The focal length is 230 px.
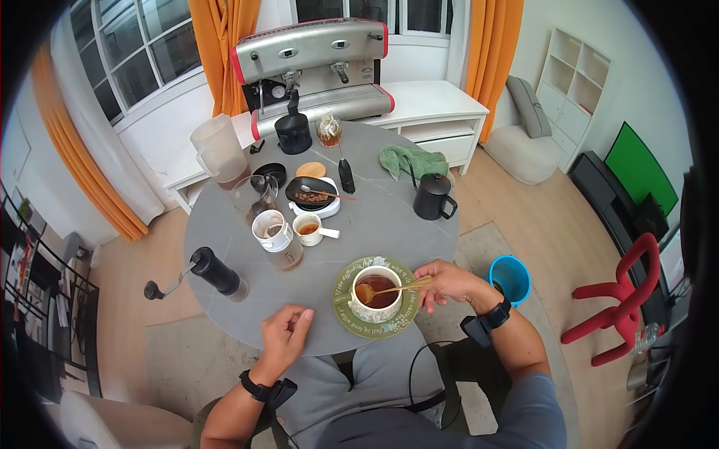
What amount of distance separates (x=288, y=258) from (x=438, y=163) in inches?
19.18

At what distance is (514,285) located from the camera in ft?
2.563

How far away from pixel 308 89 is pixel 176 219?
4.450 ft

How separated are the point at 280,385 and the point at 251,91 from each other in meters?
1.009

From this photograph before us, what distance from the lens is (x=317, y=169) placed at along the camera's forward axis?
62.8 centimetres

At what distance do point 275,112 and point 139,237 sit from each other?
1.459 m

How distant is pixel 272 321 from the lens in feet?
1.112

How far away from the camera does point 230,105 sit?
3.424ft

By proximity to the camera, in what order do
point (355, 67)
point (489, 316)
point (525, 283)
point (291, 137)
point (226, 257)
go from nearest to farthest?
point (489, 316) < point (226, 257) < point (291, 137) < point (525, 283) < point (355, 67)

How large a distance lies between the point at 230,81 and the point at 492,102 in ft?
5.592

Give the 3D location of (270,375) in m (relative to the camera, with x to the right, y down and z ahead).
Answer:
(-0.128, 0.254, 0.312)

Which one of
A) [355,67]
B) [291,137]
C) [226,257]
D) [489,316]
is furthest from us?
[355,67]

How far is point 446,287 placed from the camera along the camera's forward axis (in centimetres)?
35.5

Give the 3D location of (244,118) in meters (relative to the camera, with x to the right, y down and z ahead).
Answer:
(-0.508, -0.525, 0.976)

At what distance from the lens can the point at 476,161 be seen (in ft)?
5.013

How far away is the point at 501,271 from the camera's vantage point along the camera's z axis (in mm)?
840

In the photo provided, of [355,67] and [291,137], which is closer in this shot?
[291,137]

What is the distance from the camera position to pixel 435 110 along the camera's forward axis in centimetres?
99.8

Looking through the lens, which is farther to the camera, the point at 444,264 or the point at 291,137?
the point at 291,137

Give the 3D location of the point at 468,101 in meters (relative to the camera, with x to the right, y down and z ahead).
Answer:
(0.729, -0.736, 1.095)

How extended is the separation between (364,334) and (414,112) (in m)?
1.005

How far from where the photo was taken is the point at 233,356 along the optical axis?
2.942 feet
